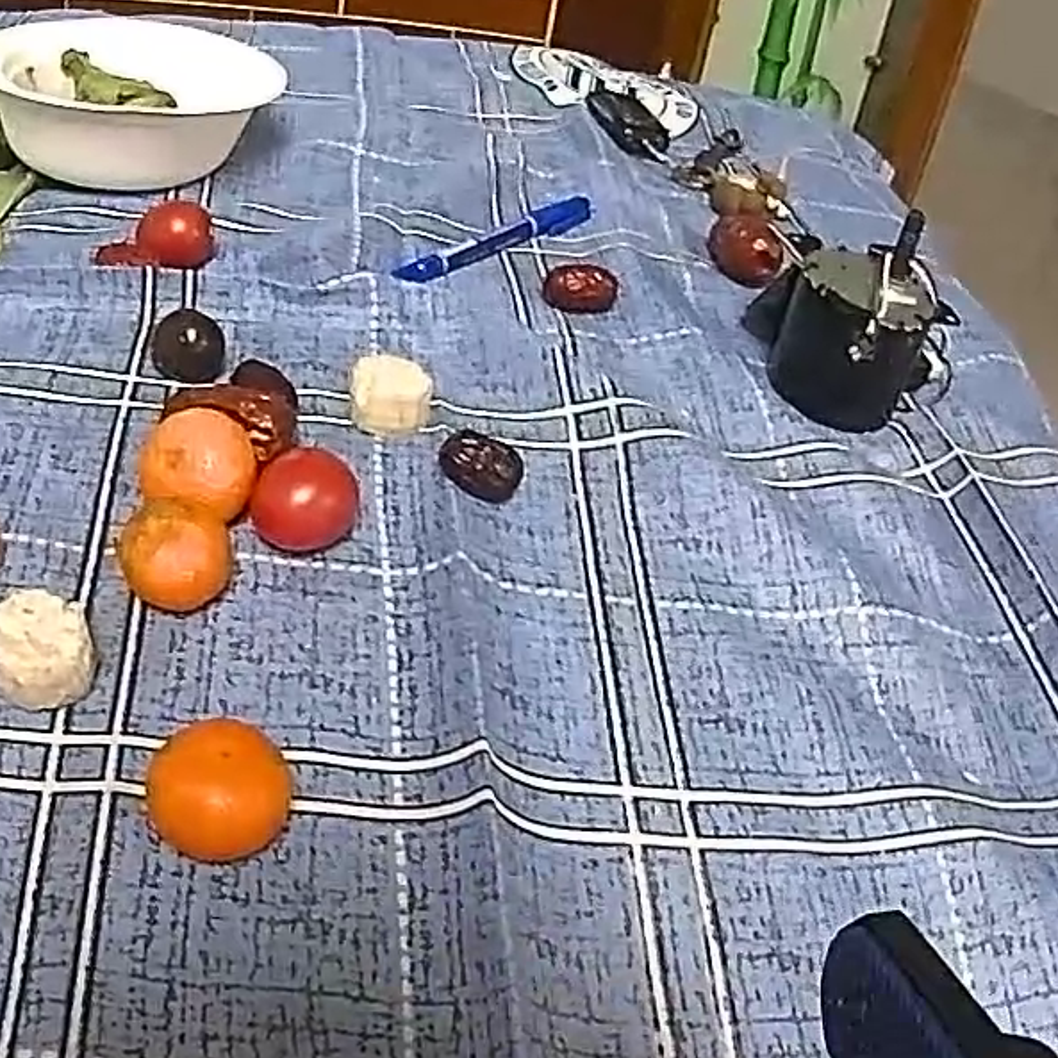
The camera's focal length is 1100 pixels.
A vertical line starts at the photo's centre and slides sideways. To cross the red tomato at <309, 498> before reaching a side edge, which way should it slide, right or left?
left

Nudging the red tomato at <309, 498> so it sits further from the image's vertical centre line means moving it which way, right or left?
left

If a flash went off at the camera, which object would its light reach first, the orange at <220, 796> or the blue pen at <557, 216>?
the orange

Seen from the camera, does reaching the blue pen at <557, 216> from its left put the hand between the orange at <220, 796> and the blue pen at <557, 216>?
yes

